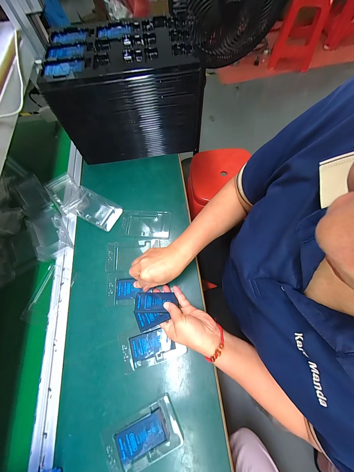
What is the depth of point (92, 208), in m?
0.474
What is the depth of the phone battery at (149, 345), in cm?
37.0
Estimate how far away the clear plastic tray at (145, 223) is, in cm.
47.4
